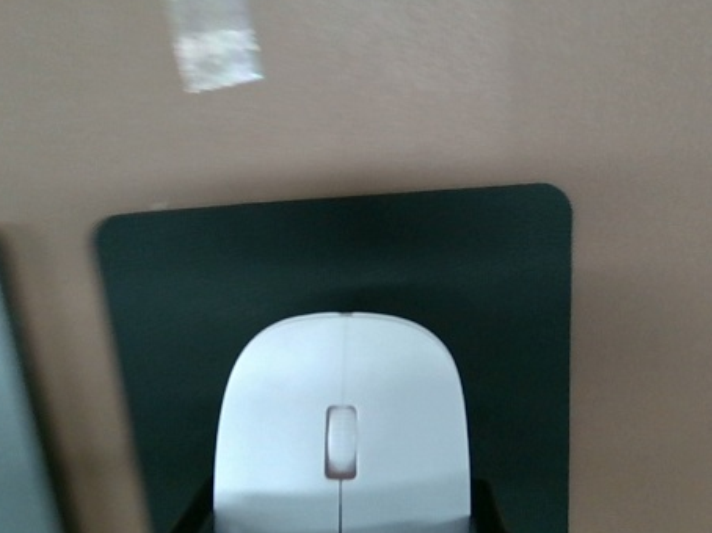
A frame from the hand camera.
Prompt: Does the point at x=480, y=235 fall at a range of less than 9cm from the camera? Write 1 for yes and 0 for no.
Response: 0

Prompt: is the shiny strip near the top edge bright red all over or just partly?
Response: It isn't red at all, it's a whitish, silvery strip.

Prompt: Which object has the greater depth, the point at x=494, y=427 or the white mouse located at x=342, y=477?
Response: point at x=494, y=427

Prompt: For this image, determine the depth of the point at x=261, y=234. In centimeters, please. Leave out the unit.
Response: 20.5

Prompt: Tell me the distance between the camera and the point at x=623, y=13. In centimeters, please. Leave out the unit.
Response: 18.6

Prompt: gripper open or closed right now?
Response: It looks open, with dark tips apart on either side of the white object at the bottom.

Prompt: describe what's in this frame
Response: A white computer mouse sits on a dark, round-cornered mat on a tan surface, with part of a grey object at the left edge.

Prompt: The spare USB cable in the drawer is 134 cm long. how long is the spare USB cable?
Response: The spare USB cable is 134 cm long.

